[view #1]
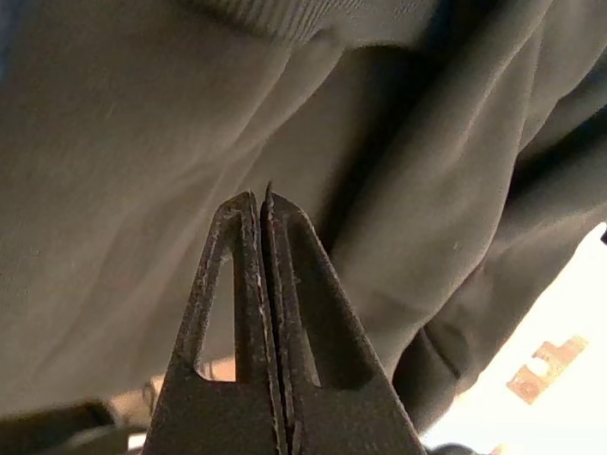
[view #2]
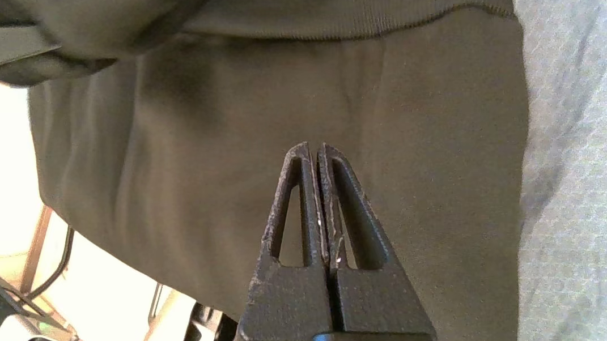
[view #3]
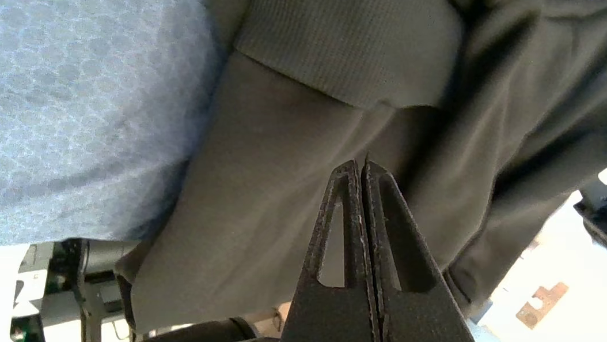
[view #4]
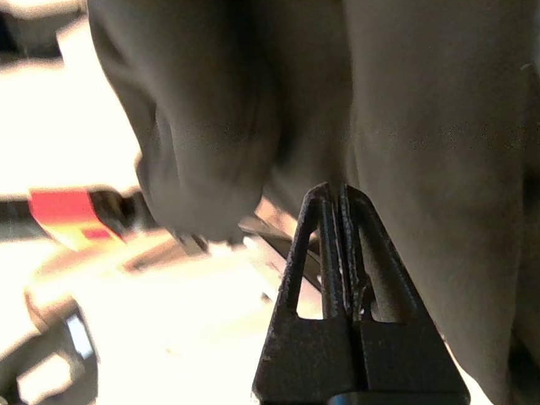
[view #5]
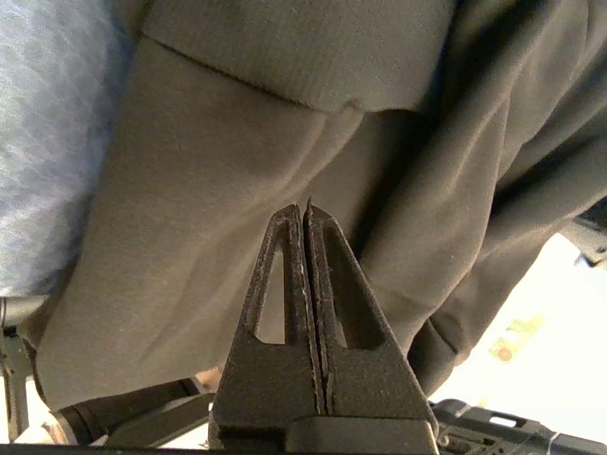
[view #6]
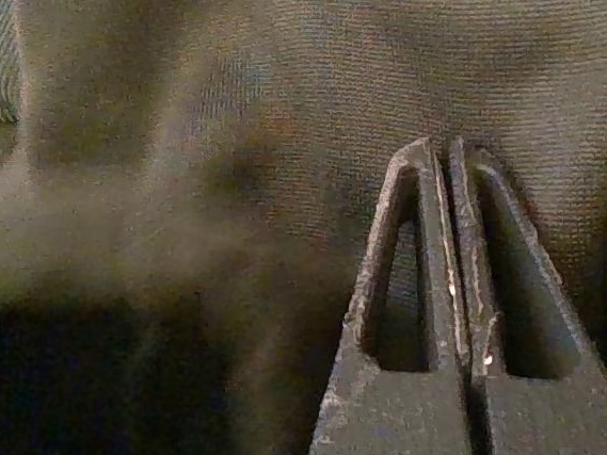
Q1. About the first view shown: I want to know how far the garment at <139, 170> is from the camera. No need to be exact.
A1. Approximately 149 mm.

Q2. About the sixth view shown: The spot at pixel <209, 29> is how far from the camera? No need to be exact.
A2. Approximately 167 mm.

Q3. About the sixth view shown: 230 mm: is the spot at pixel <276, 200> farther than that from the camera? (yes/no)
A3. No.

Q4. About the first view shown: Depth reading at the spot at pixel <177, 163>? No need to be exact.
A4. Approximately 152 mm.

